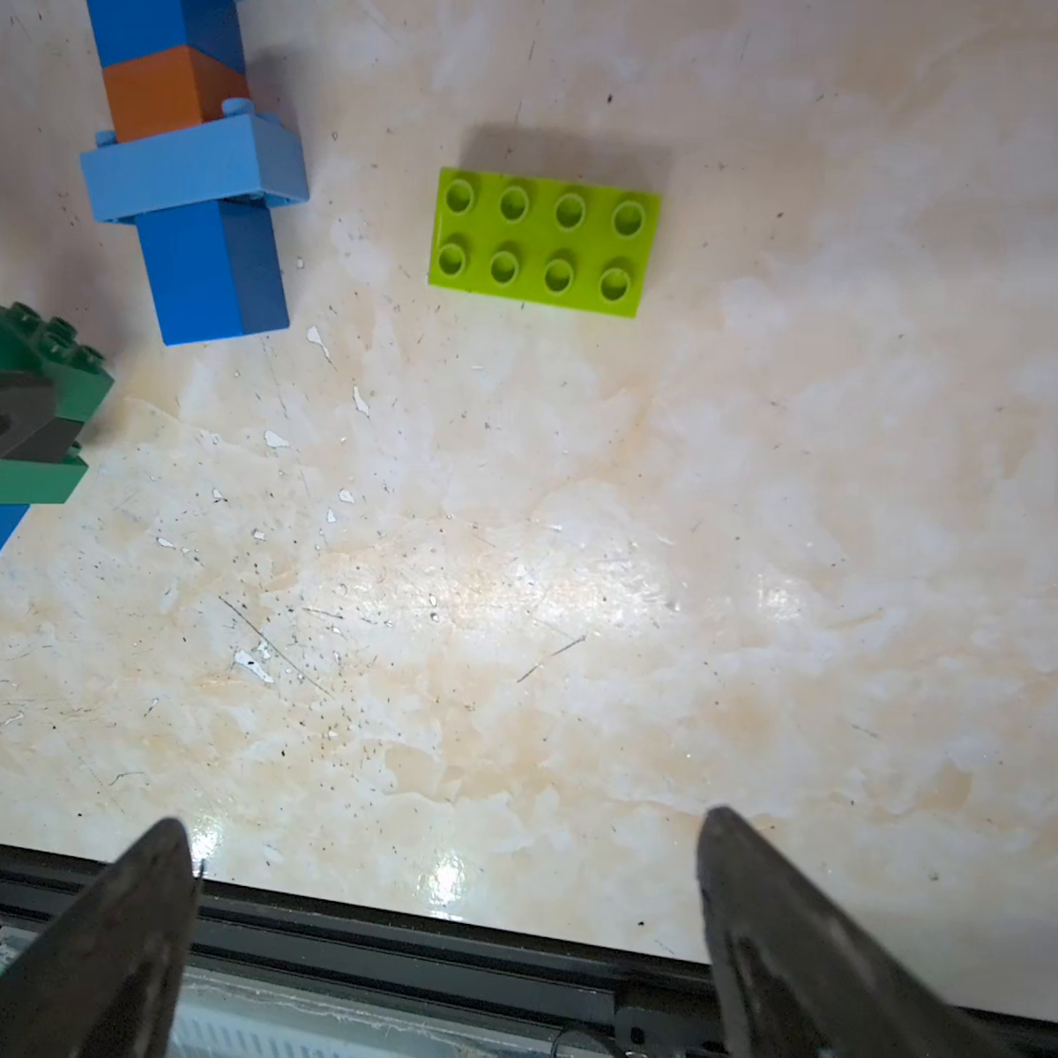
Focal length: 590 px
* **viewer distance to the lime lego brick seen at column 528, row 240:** 17.5 centimeters
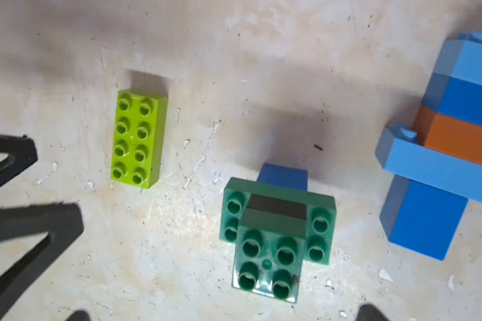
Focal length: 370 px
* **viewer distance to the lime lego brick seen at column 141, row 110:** 25.8 centimeters
